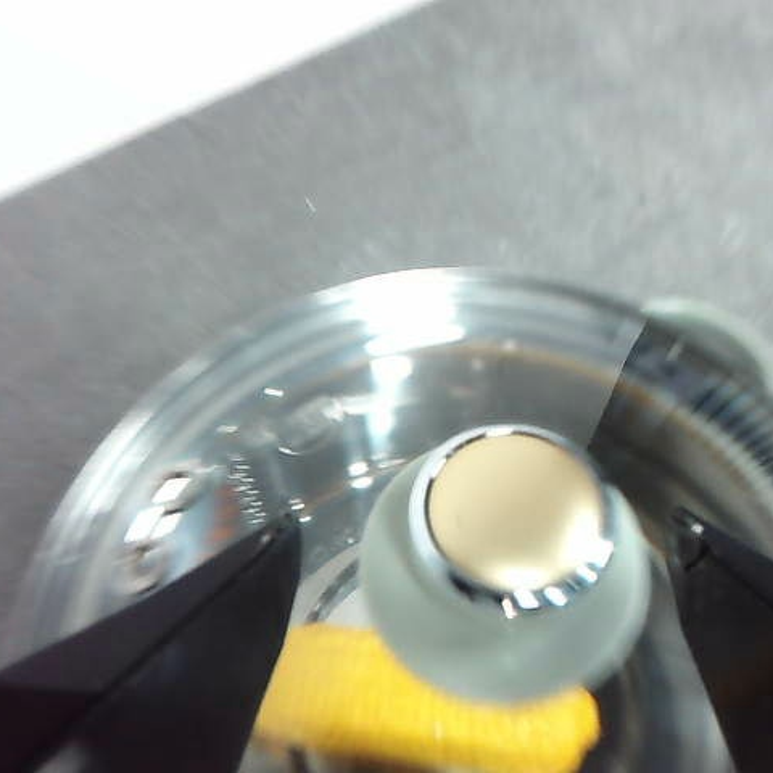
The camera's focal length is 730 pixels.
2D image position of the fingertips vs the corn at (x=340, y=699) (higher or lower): Higher
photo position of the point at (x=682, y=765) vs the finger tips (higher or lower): Lower
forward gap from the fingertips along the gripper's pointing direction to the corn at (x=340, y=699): 74 millimetres
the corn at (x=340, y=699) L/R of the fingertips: Left
